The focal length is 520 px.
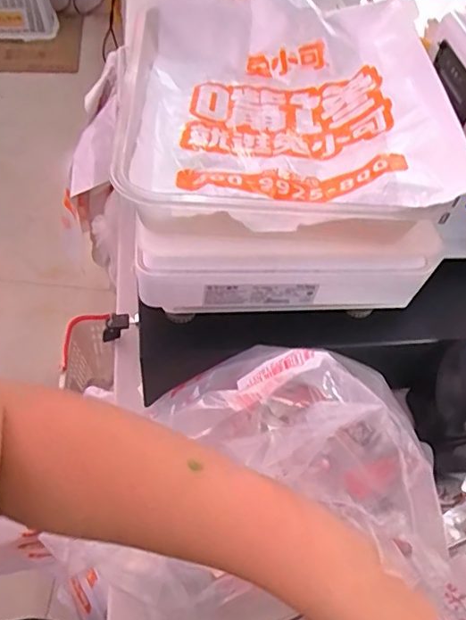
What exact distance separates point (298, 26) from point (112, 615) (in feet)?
1.95

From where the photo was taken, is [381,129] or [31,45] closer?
[381,129]

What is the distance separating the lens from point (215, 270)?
0.43 meters

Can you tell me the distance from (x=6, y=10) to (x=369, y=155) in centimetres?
211.4

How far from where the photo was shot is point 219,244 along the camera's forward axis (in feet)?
1.35

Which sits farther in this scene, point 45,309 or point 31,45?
point 31,45

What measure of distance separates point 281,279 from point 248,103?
8.35 inches

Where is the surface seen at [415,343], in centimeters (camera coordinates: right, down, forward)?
(17.9, 3.2, 52.1)

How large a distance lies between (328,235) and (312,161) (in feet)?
0.32

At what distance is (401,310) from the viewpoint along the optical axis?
1.717 ft

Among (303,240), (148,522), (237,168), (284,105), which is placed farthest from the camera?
(284,105)

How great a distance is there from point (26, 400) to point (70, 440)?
0.03 m

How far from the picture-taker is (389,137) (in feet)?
1.49

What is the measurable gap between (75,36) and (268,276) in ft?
6.86

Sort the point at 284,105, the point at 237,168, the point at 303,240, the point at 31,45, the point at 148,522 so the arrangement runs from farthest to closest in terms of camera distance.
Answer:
the point at 31,45 → the point at 284,105 → the point at 237,168 → the point at 303,240 → the point at 148,522

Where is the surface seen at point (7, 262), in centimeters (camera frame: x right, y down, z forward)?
(-66.6, -14.0, 153.0)

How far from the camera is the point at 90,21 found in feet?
7.06

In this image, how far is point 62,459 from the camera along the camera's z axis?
10.39 inches

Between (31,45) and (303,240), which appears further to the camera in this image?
(31,45)

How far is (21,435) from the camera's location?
261 millimetres

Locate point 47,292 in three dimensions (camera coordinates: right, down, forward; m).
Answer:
(-0.533, -0.052, 1.494)

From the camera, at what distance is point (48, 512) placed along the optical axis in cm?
26.2

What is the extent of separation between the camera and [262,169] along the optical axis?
46.2 centimetres
